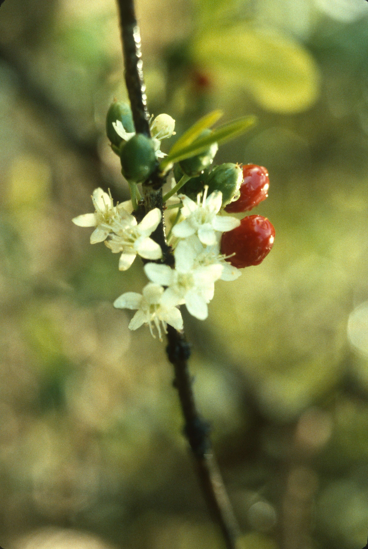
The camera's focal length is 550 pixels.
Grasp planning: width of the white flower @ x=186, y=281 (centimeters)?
approx. 1 cm

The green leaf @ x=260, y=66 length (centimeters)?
approx. 3 cm

